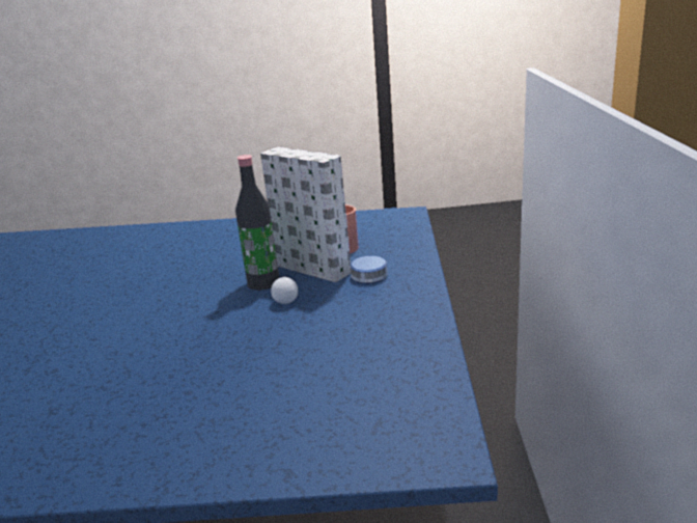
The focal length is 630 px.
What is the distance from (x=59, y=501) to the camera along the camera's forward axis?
887mm

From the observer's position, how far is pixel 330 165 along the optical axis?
1.356m

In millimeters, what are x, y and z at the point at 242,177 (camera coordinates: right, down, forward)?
(-228, -180, 1368)

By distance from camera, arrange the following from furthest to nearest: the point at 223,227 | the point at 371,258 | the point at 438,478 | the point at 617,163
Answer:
the point at 223,227 > the point at 371,258 > the point at 617,163 > the point at 438,478

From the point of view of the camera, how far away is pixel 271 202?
149.3 cm

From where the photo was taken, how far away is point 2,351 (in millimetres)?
1291

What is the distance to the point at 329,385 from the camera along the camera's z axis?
3.540 ft

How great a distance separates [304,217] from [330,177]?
0.412 feet

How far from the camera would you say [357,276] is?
4.697ft

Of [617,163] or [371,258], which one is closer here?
[617,163]

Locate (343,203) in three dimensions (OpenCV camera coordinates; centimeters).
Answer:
(-1.0, -13.0, 141.8)

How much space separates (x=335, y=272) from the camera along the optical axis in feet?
4.736

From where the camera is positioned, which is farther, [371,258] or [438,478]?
[371,258]

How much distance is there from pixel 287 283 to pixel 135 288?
0.406 meters

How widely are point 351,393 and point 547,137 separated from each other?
2.918 ft

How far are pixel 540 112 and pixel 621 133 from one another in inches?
22.00

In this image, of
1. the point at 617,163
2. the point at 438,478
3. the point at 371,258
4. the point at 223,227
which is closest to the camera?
the point at 438,478

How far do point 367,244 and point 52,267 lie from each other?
81.9 cm

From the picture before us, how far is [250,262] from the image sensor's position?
142.2cm

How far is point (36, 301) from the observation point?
1493 mm

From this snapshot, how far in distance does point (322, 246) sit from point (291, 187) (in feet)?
0.491

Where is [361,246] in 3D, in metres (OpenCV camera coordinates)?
(0.034, -0.039, 1.639)
